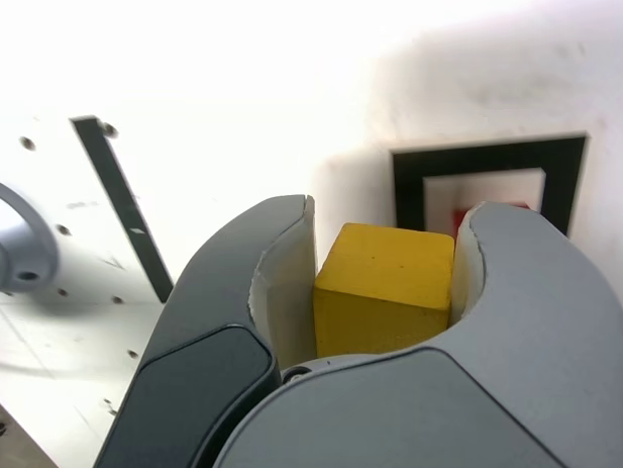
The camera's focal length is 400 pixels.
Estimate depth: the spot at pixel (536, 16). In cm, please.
The spot at pixel (536, 16) sits about 17.3 centimetres away.

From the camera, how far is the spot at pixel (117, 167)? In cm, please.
I'd say 25.4 centimetres.

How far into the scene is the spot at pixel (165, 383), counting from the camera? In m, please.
Roughly 0.066 metres.

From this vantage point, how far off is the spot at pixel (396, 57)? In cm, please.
The depth is 19.1 centimetres.

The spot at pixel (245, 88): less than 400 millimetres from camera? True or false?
true

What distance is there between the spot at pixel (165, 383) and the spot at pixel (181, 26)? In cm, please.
Best guess: 19.3 centimetres.

